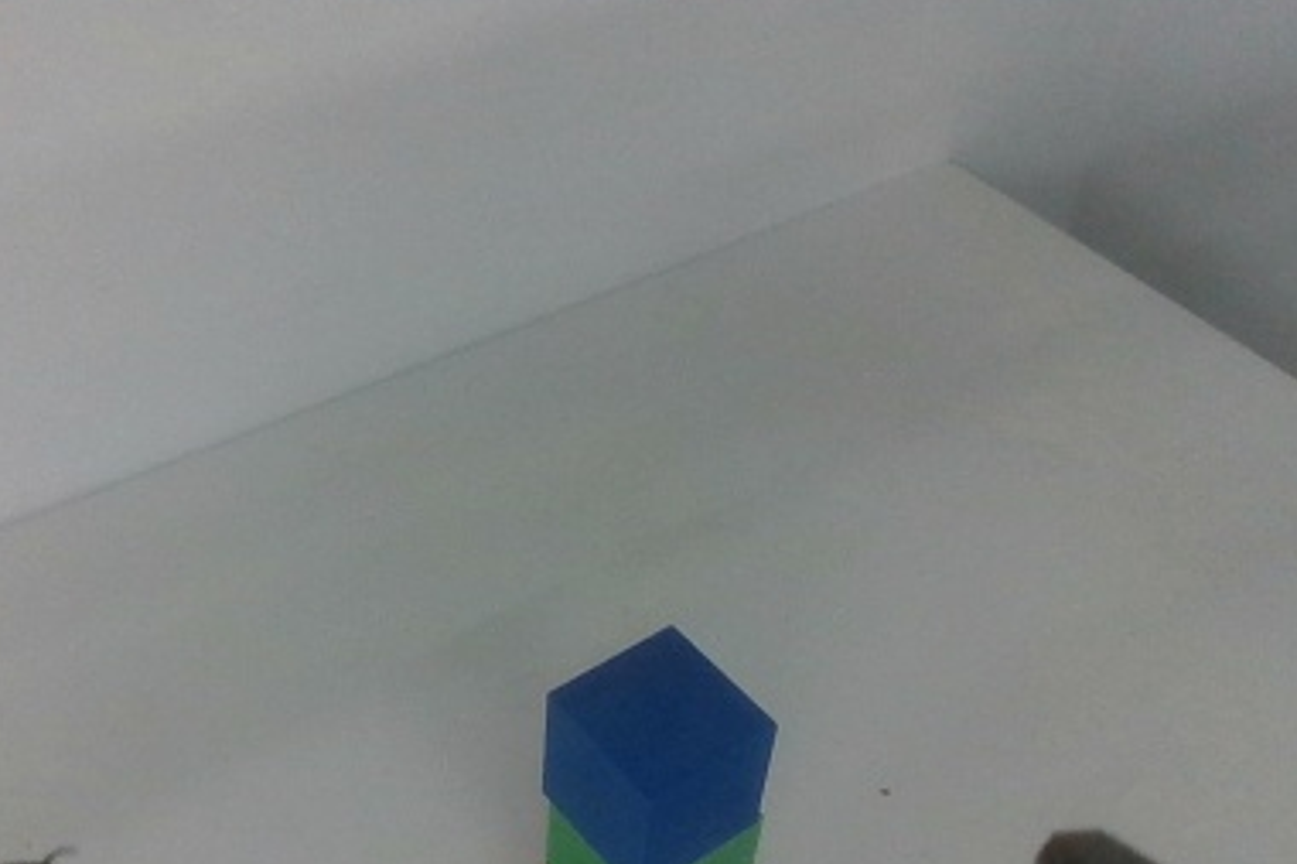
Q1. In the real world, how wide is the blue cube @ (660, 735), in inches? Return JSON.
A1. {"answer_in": 2.6}

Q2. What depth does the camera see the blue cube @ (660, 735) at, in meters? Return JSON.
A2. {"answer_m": 0.453}

